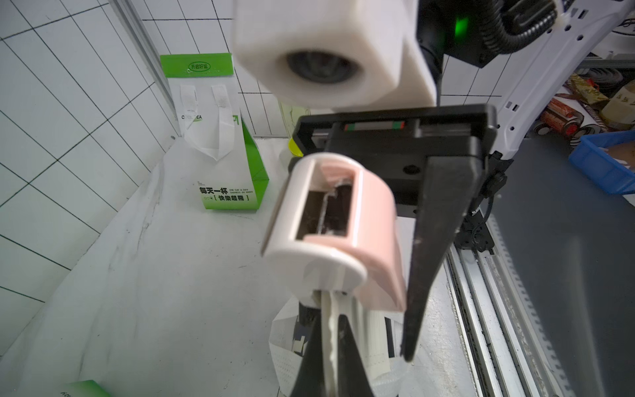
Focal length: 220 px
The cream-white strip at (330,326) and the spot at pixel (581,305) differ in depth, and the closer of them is the cream-white strip at (330,326).
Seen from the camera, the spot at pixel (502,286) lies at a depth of thirty-seven centimetres.
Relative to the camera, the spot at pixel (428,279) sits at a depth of nine centimetres.
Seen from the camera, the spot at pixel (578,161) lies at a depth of fifty-four centimetres.
